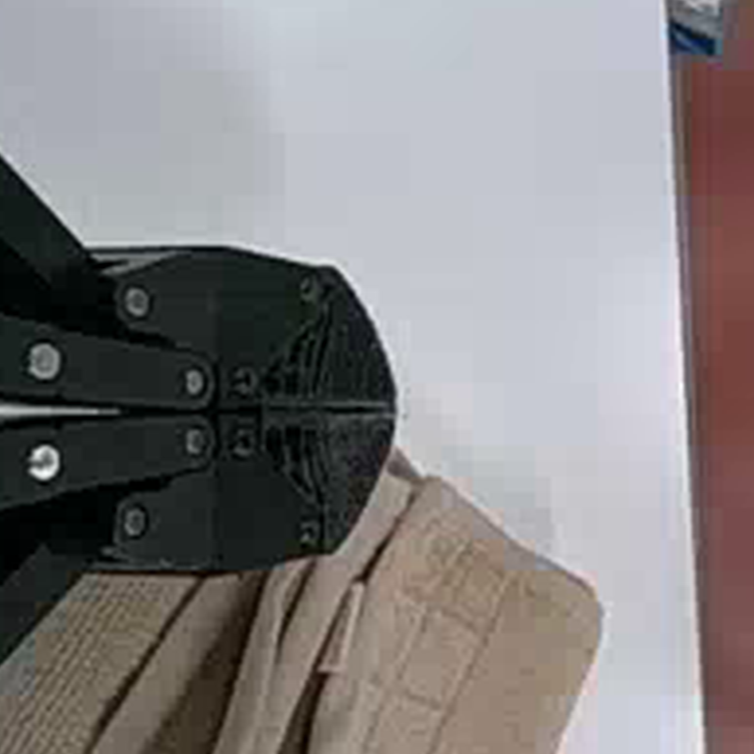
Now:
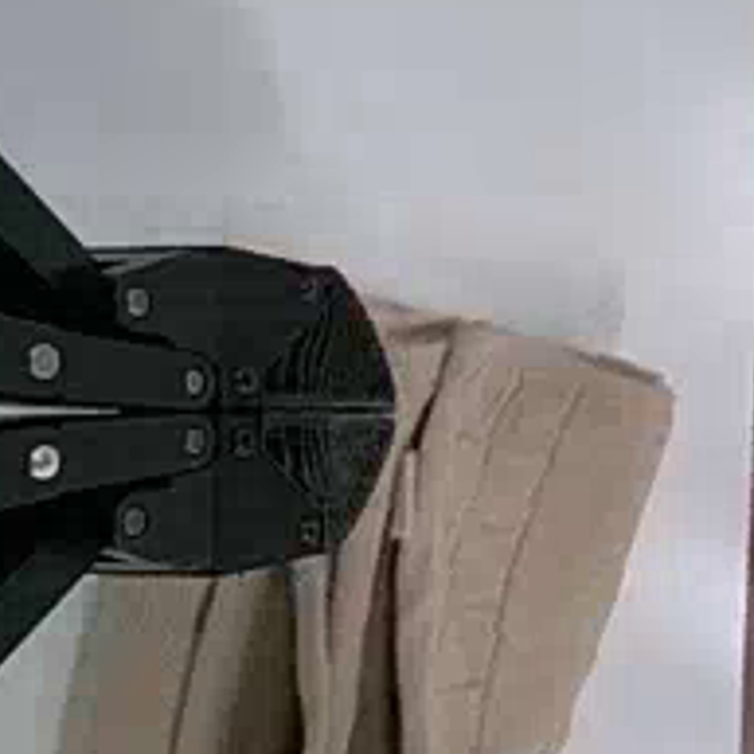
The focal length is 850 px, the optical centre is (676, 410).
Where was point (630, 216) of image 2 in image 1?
[547, 424]
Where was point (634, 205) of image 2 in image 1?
[550, 413]
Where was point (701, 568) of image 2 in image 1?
out of view
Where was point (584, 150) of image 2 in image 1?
[494, 371]
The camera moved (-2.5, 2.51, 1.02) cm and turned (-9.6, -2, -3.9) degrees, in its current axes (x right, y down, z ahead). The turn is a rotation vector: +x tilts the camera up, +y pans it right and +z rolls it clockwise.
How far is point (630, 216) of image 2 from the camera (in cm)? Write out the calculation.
Same point in image 1: (547, 424)
Lens distortion: small
Corrected for the turn = (547, 424) rotated by (9.6, 2, 3.9) degrees = (580, 273)
Disparity in y = 273 - 216 = 57 px
Pixels from centre = 273 - 410 = -137 px
Depth = (focal length × move down - pixels from centre × move ahead) / disparity = (850 × 2.51 - (-137) × 1.02) / 57 = (2133.5 - (-139.74)) / 57 = 2273.24 / 57 = 39.9 cm
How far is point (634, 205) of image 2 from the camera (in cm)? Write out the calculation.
Same point in image 1: (550, 413)
Lens distortion: small
Corrected for the turn = (550, 413) rotated by (9.6, 2, 3.9) degrees = (584, 262)
Disparity in y = 262 - 205 = 57 px
Pixels from centre = 262 - 410 = -148 px
Depth = (focal length × move down - pixels from centre × move ahead) / disparity = (850 × 2.51 - (-148) × 1.02) / 57 = (2133.5 - (-150.96)) / 57 = 2284.46 / 57 = 40.1 cm
